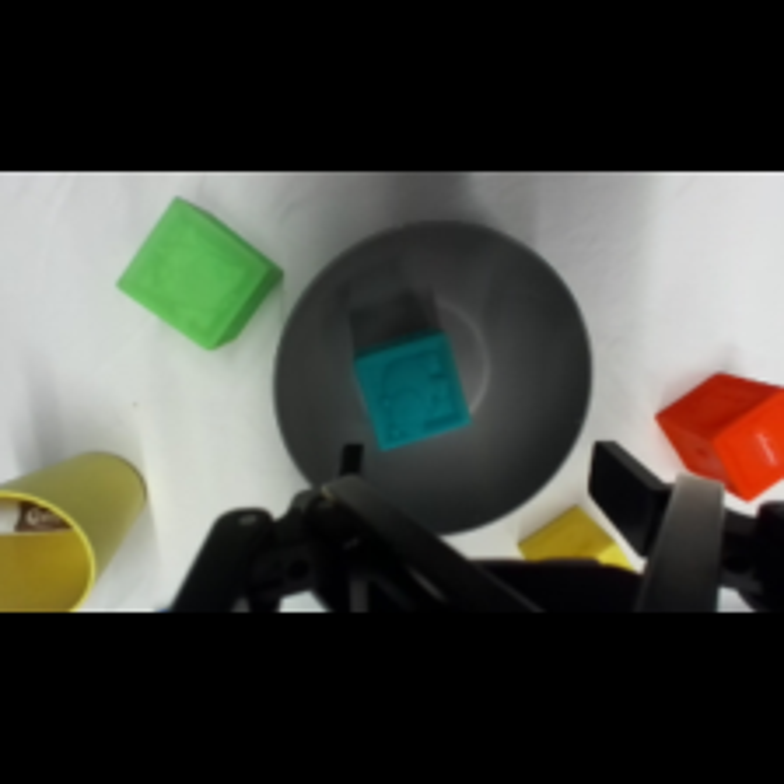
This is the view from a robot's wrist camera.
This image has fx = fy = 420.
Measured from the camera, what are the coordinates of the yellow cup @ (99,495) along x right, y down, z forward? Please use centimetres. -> (-16.8, 5.6, 24.2)
